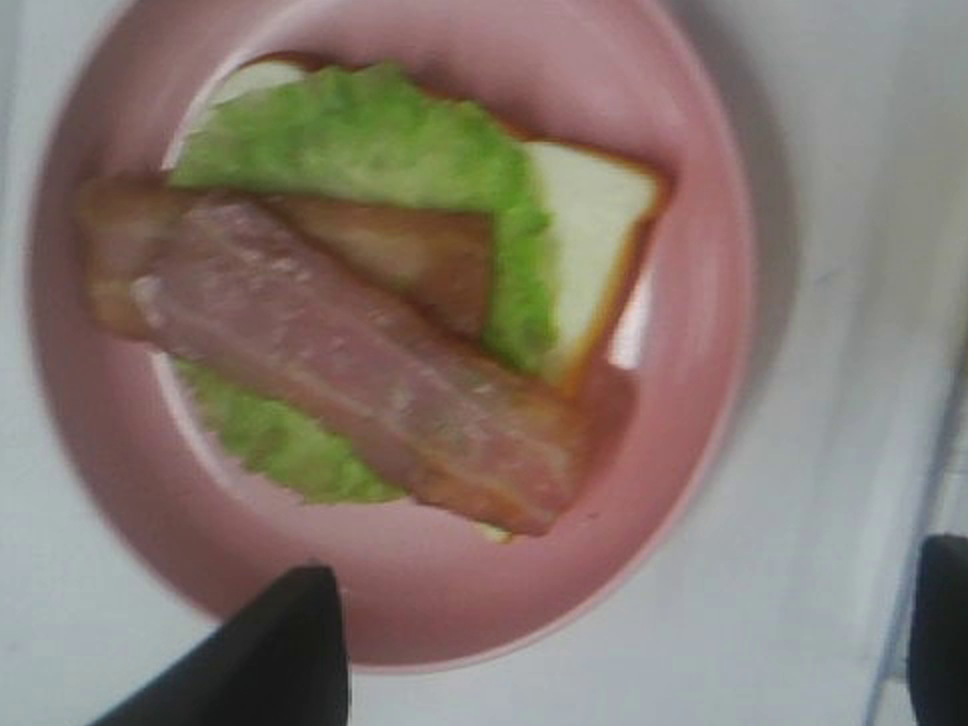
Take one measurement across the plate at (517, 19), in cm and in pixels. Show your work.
True size ≈ 19.6 cm
Edge pixels: (31, 295), (751, 295)
Size in pixels = 751 - 31 = 720 px
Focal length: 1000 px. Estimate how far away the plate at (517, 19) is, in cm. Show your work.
Distance = focal length × true size / size in pixels = 1000 × 19.6 / 720 = 27.2 cm
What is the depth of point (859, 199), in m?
0.27
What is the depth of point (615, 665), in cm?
29.6
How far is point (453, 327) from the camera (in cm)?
25.8
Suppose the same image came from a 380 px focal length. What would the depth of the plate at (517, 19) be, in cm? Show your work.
Distance = focal length × true size / size in pixels = 380 × 19.6 / 720 = 10.3 cm
